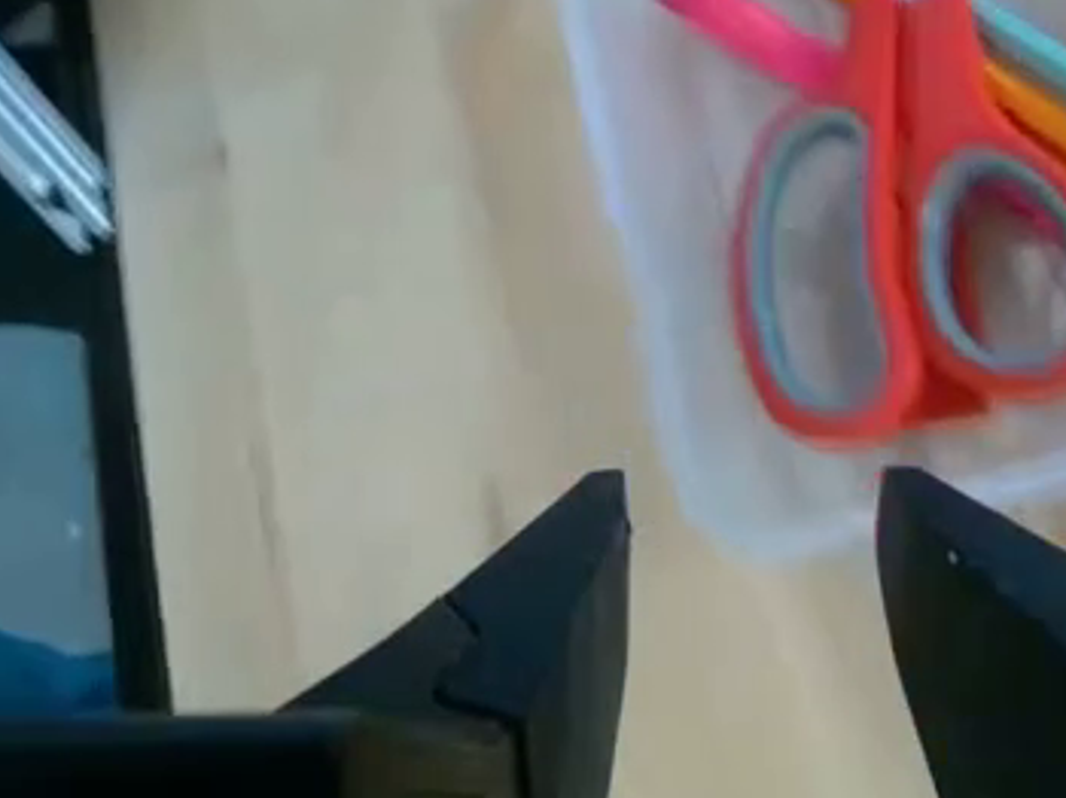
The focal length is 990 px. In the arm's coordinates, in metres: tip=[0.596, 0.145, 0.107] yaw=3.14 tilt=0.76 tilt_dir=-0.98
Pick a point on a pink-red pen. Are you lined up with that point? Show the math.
Pink-red pen: at (747, 35)
Going straight down, the gripper lands at: (960, 543)
Offset right in the image ≈ -0.036 m
Offset up in the image ≈ 0.113 m
Image right, in the arm's axes = (cos(yaw), sin(yaw)) = (cos(3.14), sin(3.14)) = (-1.000, 0.002)
Image up, in the arm's axes = (-sin(yaw), cos(yaw)) = (-0.002, -1.000)
Move = offset right · image right + offset up · image up = -0.036 · (-1.000, 0.002) + 0.113 · (-0.002, -1.000) = (0.036, -0.113) m
New position = tip + move = (0.596, 0.145) + (0.036, -0.113) = (0.632, 0.032) m
Length of the move = √(0.036² + (-0.113)²) = 0.119 m
Lined up (within 0.02 m)? 0.119 ≥ 0.02, so no
